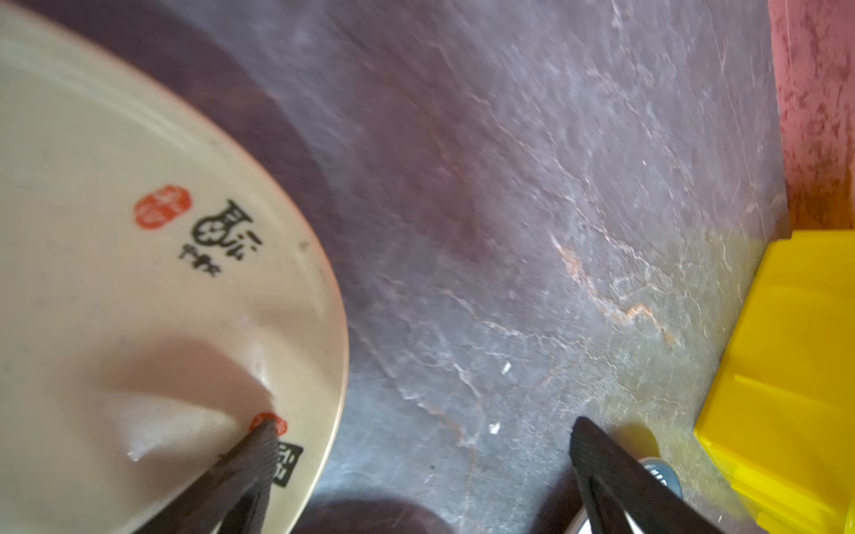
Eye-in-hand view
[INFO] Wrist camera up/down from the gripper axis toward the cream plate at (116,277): up
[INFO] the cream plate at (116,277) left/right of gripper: left
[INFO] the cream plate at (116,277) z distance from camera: 7 cm
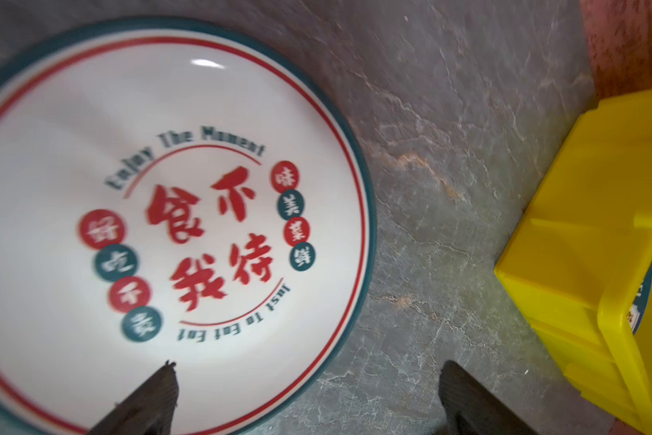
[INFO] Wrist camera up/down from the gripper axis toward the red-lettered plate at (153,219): up
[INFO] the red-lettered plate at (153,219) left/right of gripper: left
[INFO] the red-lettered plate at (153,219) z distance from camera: 14 cm
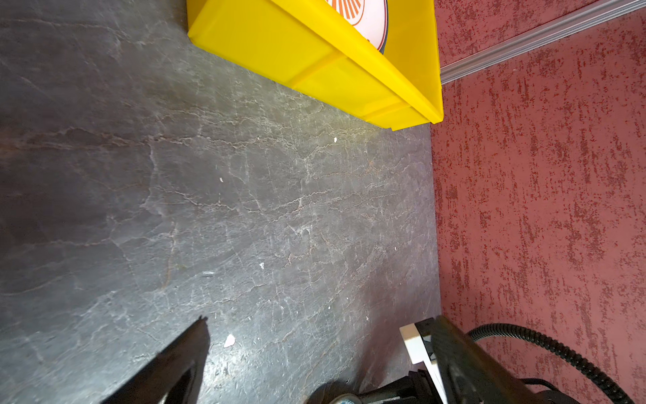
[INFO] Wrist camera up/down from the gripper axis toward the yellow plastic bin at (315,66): up
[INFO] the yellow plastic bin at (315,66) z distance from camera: 21 cm
